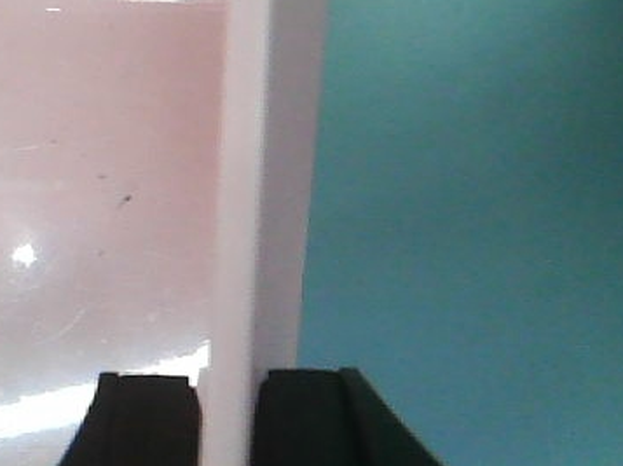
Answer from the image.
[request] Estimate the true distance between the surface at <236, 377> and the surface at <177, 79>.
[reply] 0.118 m
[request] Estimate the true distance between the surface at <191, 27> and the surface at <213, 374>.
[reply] 0.132 m
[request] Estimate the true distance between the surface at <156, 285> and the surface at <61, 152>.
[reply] 0.039 m
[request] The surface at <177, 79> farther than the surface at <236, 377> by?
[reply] 0.103 m
